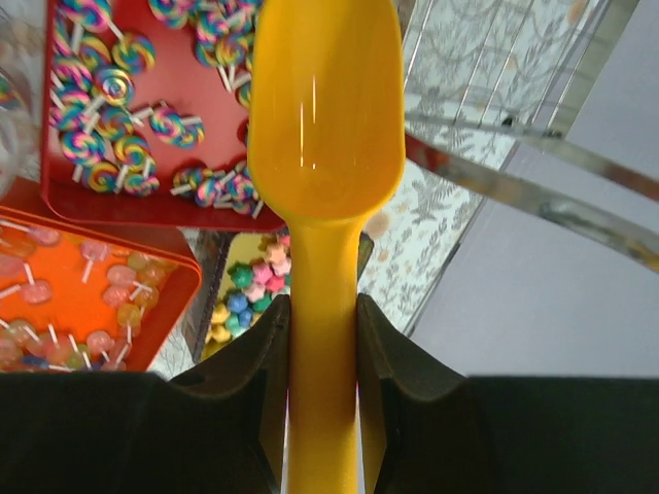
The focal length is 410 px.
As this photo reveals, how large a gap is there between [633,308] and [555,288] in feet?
0.306

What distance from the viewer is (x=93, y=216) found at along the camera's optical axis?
0.274m

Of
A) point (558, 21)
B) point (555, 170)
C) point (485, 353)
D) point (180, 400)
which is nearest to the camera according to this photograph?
point (180, 400)

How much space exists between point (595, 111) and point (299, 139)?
0.529m

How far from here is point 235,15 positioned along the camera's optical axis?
0.283 m

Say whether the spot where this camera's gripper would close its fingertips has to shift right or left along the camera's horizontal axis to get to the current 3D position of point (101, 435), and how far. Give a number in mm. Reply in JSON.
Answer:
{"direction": "left", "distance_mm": 17}

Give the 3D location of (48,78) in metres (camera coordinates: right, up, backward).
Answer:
(-0.169, 0.104, -0.240)

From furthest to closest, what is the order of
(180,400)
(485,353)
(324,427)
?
(485,353) → (324,427) → (180,400)

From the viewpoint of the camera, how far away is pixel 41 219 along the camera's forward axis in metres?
0.259

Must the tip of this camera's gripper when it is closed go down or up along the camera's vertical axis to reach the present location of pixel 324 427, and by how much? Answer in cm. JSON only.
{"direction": "down", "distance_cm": 3.2}

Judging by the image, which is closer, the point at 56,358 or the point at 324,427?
the point at 324,427

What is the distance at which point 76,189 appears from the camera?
0.299 m

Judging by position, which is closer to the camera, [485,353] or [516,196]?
[516,196]

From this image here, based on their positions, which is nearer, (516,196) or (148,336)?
(516,196)

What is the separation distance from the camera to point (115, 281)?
0.361m

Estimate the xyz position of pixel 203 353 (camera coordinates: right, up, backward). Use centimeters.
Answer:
(-13.5, -10.8, -43.0)

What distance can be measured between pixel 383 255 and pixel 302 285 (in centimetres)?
43.9

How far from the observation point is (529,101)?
1.658ft

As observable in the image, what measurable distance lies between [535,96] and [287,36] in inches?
19.11

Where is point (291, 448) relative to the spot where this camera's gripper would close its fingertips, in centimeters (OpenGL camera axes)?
(-1.0, -3.9, 3.0)

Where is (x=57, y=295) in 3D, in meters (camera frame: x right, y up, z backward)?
(-0.235, -0.038, -0.344)

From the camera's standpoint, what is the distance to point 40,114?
271 millimetres

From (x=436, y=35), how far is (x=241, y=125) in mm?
215

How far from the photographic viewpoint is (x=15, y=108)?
26.1cm

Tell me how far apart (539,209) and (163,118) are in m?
0.281

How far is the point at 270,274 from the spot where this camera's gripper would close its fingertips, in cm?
29.8

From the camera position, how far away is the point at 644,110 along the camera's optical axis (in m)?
0.484
